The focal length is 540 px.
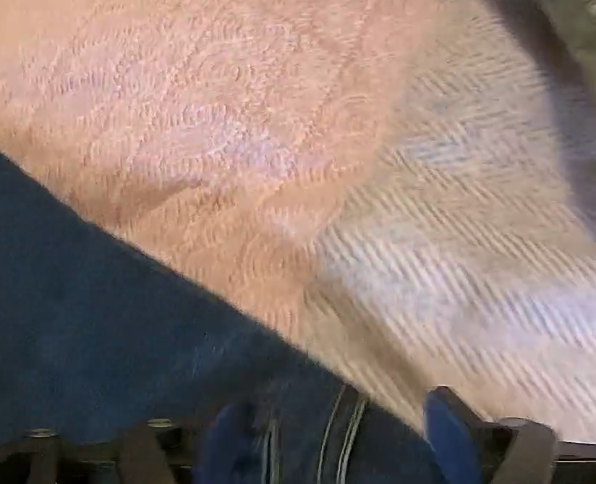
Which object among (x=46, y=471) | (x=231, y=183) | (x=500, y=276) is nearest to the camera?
(x=46, y=471)

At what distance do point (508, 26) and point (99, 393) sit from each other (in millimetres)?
231

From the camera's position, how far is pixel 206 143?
235mm

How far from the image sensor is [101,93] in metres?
0.249

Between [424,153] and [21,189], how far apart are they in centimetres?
16.9

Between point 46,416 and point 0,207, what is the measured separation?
0.303ft

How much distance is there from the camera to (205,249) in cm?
21.8

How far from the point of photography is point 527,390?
0.175m

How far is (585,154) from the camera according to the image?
201mm

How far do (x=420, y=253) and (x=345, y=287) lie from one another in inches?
1.22

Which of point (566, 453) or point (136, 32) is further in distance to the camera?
point (136, 32)

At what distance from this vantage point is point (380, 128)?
0.741 feet

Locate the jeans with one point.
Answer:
[338, 462]

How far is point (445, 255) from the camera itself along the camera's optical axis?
19.7 centimetres

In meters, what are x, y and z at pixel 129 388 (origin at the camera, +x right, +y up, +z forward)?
(-0.055, -0.047, 0.165)

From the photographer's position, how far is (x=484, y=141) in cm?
21.2

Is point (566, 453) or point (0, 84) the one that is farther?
point (0, 84)

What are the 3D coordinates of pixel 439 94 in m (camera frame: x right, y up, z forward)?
(0.061, 0.065, 0.224)
